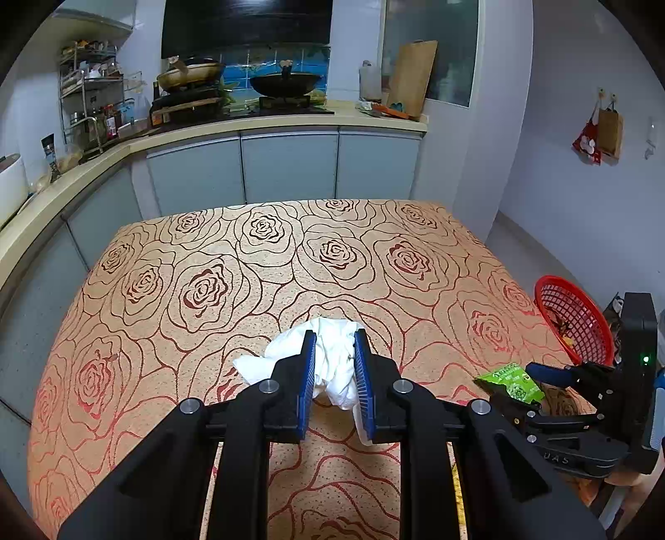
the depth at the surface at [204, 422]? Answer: about 6.0cm
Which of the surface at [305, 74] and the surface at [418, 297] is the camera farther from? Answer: the surface at [305, 74]
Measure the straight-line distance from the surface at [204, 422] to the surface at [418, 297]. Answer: about 26.0cm
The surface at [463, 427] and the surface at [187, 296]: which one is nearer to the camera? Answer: the surface at [463, 427]
